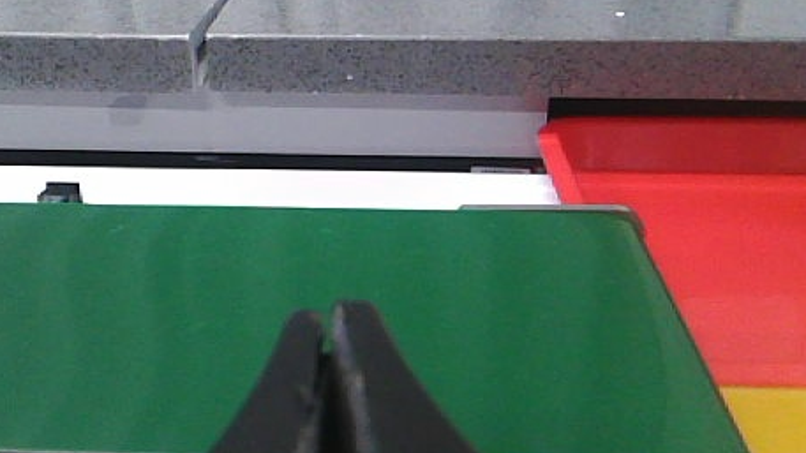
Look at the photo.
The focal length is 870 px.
How far is the green conveyor belt laterally from where the fingertips are? Round it.
=> 11 cm to the left.
Teleop check — nudging the hand 10 cm forward, would it still be short of the green conveyor belt? Yes or no?
=> Yes.
